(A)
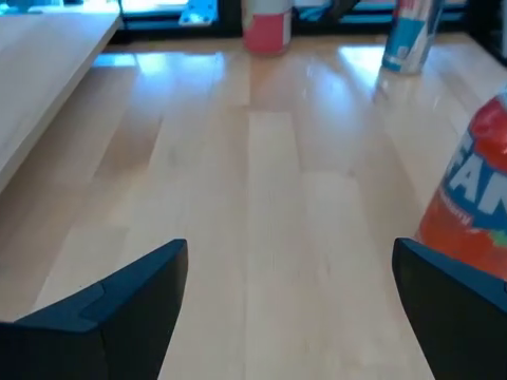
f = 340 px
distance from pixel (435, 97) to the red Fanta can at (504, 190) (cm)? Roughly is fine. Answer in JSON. {"value_cm": 27}
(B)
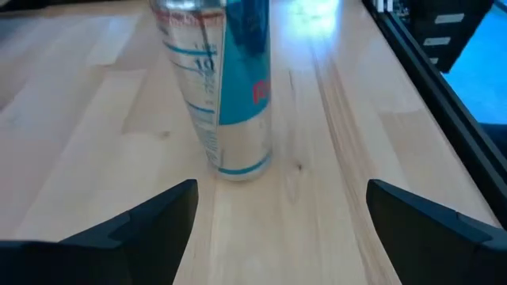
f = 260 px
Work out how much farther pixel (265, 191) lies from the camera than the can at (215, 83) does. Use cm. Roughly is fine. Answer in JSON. {"value_cm": 6}
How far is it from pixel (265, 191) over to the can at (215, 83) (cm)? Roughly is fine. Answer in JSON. {"value_cm": 9}
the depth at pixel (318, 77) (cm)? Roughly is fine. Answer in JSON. {"value_cm": 27}
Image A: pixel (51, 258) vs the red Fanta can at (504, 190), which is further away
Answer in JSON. {"value": "pixel (51, 258)"}
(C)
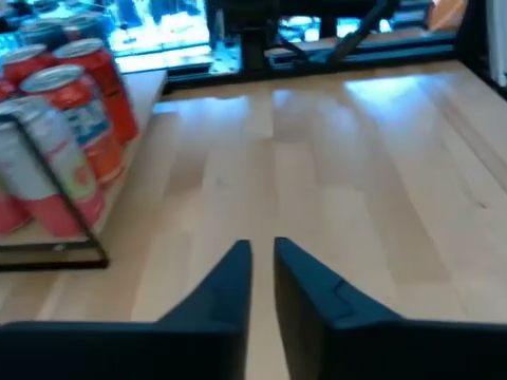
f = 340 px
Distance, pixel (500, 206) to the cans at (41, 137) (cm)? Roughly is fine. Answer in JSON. {"value_cm": 43}
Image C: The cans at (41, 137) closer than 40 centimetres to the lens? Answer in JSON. {"value": true}
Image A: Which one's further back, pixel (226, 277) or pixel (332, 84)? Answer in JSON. {"value": "pixel (332, 84)"}
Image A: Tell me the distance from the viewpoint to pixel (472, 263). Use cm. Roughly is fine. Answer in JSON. {"value_cm": 20}
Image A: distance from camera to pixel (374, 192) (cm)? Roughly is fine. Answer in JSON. {"value_cm": 29}
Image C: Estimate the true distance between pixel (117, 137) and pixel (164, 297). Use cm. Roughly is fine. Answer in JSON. {"value_cm": 21}
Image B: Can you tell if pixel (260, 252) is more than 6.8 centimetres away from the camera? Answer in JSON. {"value": true}
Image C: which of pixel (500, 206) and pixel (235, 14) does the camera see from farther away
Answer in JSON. {"value": "pixel (235, 14)"}
